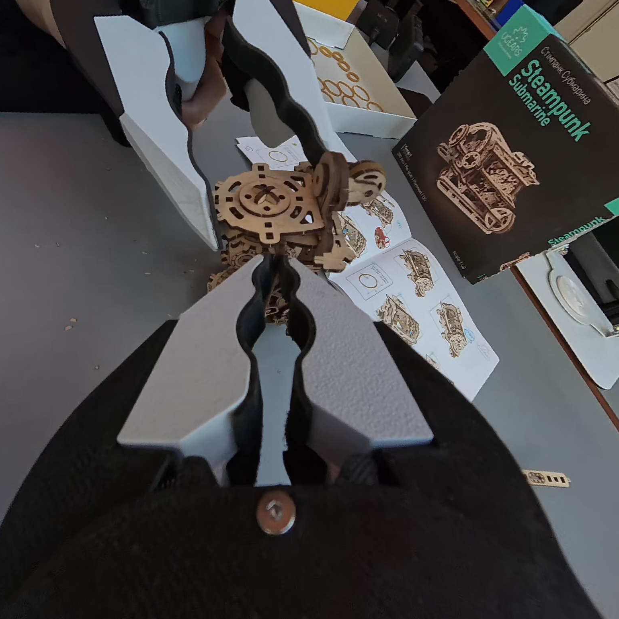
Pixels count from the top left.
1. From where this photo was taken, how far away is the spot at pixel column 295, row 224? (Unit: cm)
14 centimeters.
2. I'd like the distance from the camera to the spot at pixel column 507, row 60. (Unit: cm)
30 centimeters.
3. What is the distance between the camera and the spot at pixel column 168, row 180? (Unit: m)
0.13 meters.
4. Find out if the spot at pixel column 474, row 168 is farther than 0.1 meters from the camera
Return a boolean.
True
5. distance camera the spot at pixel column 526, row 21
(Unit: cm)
29 centimeters.
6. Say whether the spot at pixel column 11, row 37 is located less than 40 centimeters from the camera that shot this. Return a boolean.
True
